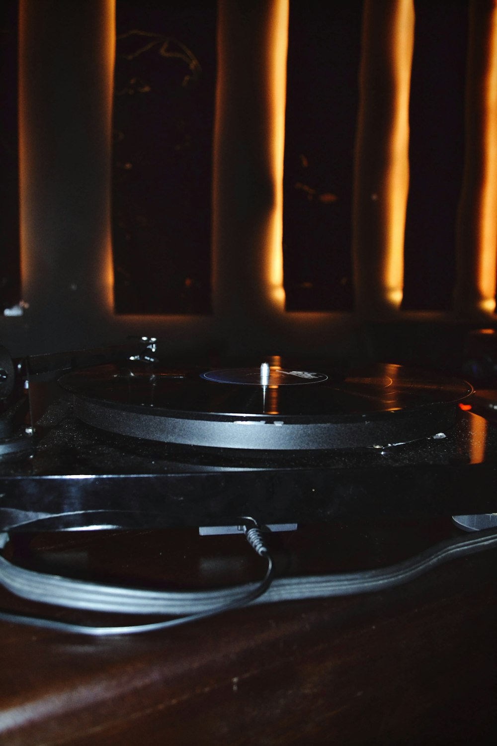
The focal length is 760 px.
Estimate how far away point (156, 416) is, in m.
0.486
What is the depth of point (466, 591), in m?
0.467
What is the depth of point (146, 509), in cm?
43.2
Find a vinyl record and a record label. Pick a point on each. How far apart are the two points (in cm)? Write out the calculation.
Vinyl record: pixel (268, 404), depth ≈ 51.0 cm
Record label: pixel (264, 377), depth ≈ 62.8 cm
Difference across the image ≈ 1.7 cm
Depth difference = 62.8 - 51.0 = 11.8 cm
Total distance = √(difference across the image² + depth difference²) = √(1.7² + 11.8²) = 11.9 cm
